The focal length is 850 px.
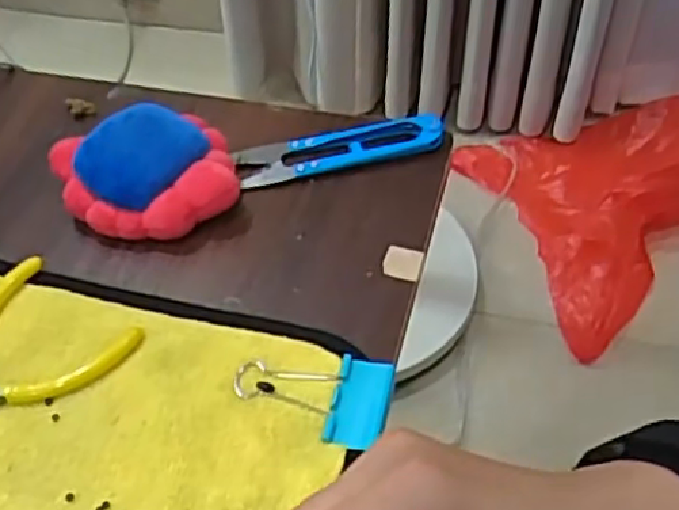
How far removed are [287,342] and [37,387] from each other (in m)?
0.11

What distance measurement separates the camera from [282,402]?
0.34 m

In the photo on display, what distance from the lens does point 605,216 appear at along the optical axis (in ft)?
3.56

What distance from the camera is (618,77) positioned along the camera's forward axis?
4.126 ft

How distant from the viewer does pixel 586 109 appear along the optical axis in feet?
4.21

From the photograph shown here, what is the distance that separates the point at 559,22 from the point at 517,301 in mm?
389

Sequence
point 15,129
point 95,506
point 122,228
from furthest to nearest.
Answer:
point 15,129 → point 122,228 → point 95,506

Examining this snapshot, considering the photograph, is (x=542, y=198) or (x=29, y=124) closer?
(x=29, y=124)

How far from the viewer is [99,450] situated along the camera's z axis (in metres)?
0.33

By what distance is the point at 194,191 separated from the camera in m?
0.40

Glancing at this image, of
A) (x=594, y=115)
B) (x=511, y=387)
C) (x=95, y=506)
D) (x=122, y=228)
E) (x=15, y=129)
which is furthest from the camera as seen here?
(x=594, y=115)

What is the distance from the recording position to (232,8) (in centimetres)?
123.0

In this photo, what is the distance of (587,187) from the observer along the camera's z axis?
1.13 m

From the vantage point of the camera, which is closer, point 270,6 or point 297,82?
point 270,6

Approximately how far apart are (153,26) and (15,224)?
121.1 centimetres

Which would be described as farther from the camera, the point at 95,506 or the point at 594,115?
the point at 594,115

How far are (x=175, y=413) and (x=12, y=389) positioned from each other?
0.233 feet

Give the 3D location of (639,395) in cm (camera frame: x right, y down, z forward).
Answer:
(34.0, 16.0, 98.5)

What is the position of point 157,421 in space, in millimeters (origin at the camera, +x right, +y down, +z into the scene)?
(-72, 66, 334)

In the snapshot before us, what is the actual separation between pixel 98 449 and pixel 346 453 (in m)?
0.10

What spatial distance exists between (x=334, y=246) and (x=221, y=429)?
4.28 inches

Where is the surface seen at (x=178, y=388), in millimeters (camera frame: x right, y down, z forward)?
(-67, 55, 346)

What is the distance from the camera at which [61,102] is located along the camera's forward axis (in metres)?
0.48
